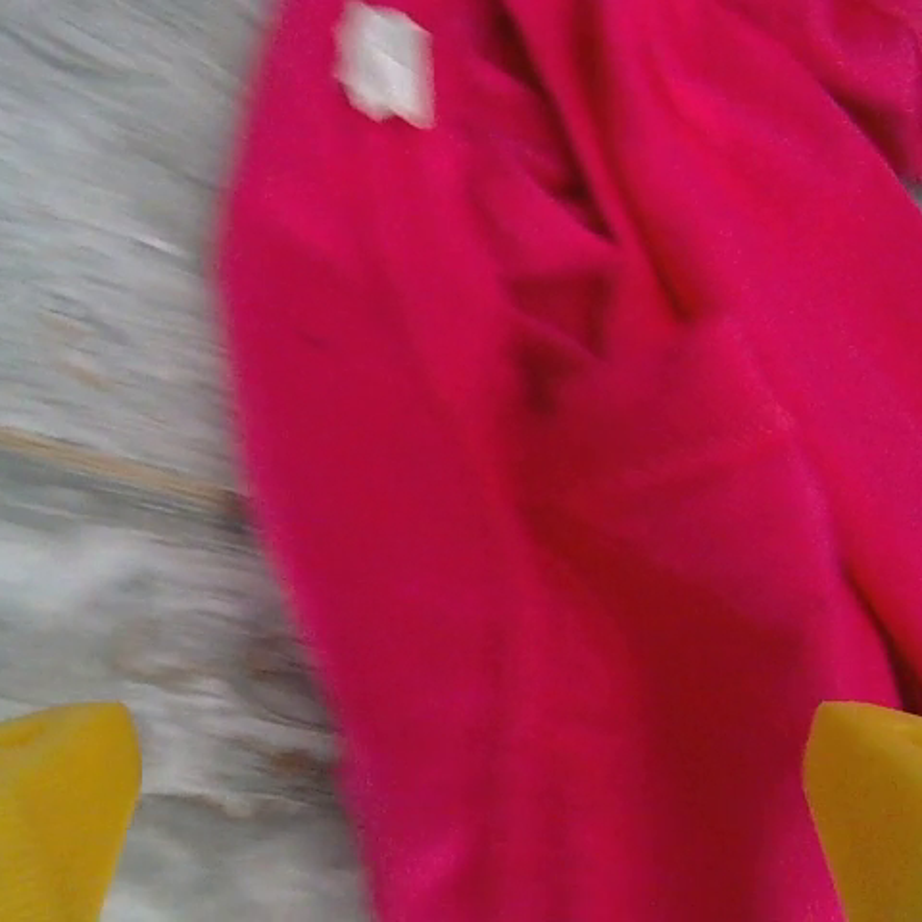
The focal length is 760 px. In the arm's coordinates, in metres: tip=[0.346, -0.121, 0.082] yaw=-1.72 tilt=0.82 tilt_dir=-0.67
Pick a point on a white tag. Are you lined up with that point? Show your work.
White tag: at (387, 64)
Going straight down, the gripper lands at: (343, 715)
Error right in the image ≈ 0.004 m
Error up in the image ≈ 0.140 m
Image right, in the arm's axes = (cos(yaw), sin(yaw)) = (cos(-1.72), sin(-1.72)) = (-0.149, -0.989)
Image up, in the arm's axes = (-sin(yaw), cos(yaw)) = (0.989, -0.149)
Move = error right * image right + error up * image up = 0.004 * (-0.149, -0.989) + 0.140 * (0.989, -0.149) = (0.138, -0.025) m
New position = tip + move = (0.346, -0.121) + (0.138, -0.025) = (0.484, -0.146) m
Distance to move = sqrt(0.138^2 + (-0.025)^2) = 0.140 m
Lined up (within 0.02 m)? 0.140 >= 0.02, so no
